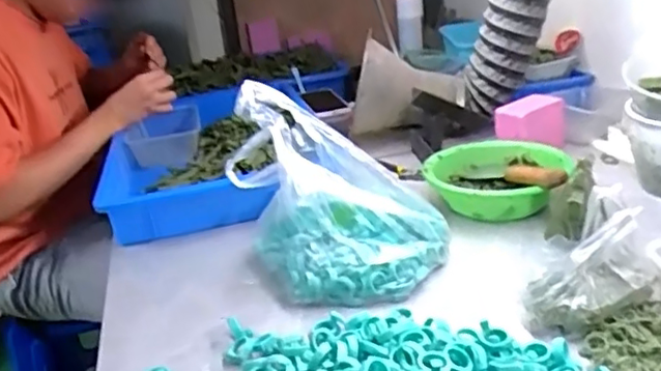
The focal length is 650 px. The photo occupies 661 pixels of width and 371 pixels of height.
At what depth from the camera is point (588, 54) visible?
1.27 metres

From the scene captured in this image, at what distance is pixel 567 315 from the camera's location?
0.62 metres

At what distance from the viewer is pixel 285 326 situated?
71.9 centimetres

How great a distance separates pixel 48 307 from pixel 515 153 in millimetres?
928

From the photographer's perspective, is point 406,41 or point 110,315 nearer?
point 110,315

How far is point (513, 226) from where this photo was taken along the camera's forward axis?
0.87 m

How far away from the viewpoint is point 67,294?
121.7cm

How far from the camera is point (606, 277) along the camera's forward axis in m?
0.65

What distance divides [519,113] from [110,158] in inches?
28.68

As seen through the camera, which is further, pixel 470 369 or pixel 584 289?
pixel 584 289

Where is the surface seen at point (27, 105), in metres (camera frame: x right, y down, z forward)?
(-0.582, -0.154, 1.243)

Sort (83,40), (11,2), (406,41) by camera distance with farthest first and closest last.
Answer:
(83,40), (406,41), (11,2)

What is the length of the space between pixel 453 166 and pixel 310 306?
1.211 feet

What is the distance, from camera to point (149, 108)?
1314 mm

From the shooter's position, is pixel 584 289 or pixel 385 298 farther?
pixel 385 298

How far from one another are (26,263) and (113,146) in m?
0.30

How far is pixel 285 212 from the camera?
2.645ft

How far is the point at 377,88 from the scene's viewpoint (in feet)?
3.62

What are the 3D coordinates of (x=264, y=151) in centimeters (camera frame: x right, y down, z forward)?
(-10.8, -5.5, 105.8)

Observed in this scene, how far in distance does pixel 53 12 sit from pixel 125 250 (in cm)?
62.9

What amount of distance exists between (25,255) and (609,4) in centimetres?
119.6

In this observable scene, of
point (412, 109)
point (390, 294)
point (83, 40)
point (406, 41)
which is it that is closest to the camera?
point (390, 294)

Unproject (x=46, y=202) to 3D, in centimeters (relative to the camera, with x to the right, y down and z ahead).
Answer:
(-56.0, 3.4, 127.6)
